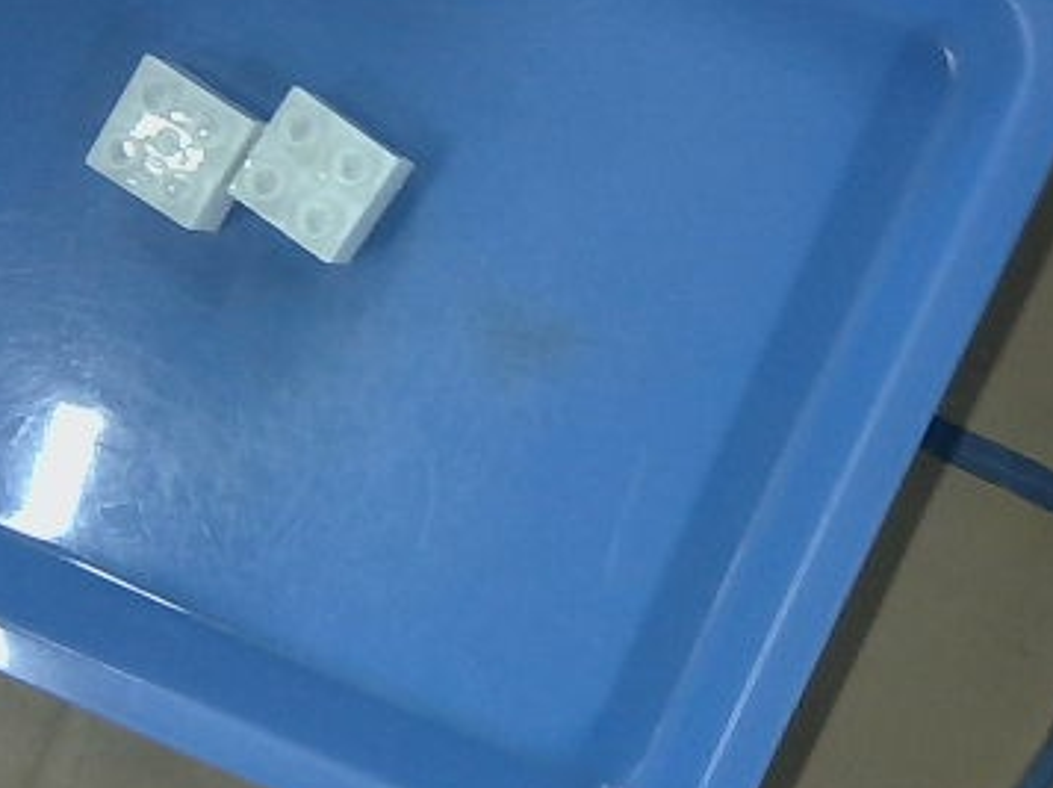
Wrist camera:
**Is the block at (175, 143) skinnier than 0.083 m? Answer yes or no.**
Yes.

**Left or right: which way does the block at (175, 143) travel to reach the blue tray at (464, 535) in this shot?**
Right.

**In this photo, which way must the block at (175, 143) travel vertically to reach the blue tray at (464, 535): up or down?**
Down.

